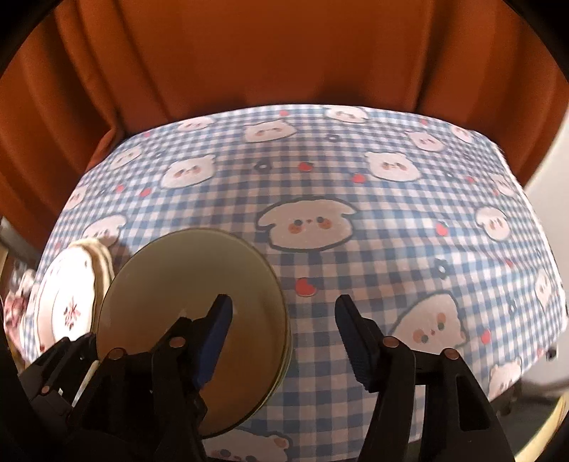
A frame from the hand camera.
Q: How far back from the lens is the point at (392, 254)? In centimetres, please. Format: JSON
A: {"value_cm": 23.0}
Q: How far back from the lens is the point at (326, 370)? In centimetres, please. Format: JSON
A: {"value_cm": 17.4}
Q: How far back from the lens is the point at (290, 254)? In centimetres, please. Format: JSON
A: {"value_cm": 23.7}
